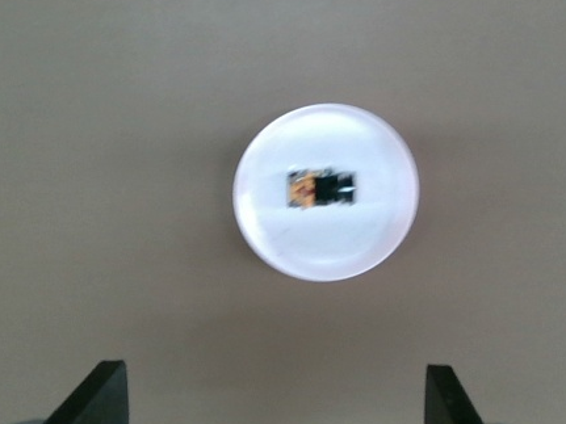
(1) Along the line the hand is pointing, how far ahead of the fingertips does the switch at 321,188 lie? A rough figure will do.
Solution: About 37cm along the axis.
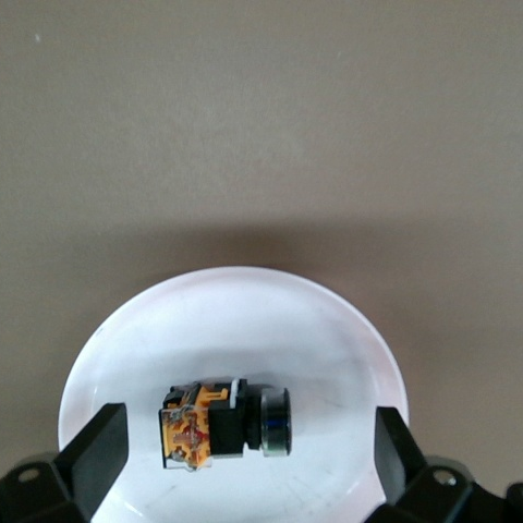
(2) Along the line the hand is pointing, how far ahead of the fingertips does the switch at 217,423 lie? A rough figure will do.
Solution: About 5cm along the axis.
